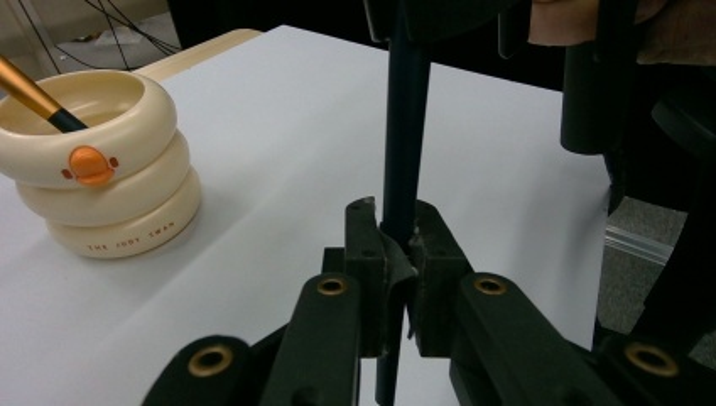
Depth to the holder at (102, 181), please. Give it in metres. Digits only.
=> 0.202
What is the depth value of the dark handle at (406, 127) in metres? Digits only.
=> 0.075
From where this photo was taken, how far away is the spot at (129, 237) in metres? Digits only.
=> 0.240
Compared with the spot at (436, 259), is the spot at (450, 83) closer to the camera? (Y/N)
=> N.
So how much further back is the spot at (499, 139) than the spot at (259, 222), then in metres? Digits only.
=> 0.100
